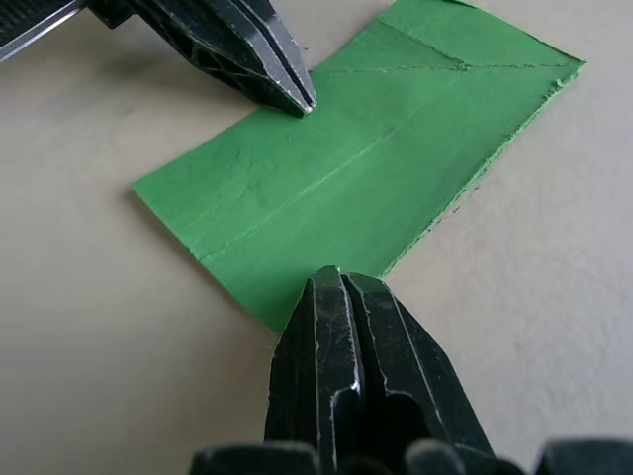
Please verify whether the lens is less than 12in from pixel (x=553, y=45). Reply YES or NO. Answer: YES
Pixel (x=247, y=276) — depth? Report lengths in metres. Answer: 0.108m
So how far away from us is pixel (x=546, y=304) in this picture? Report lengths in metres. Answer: 0.103m
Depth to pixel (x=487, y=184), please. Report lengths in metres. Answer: 0.119m
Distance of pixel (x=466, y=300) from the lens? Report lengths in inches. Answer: 4.1in
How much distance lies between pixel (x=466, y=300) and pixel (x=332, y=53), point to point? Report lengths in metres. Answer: 0.105m
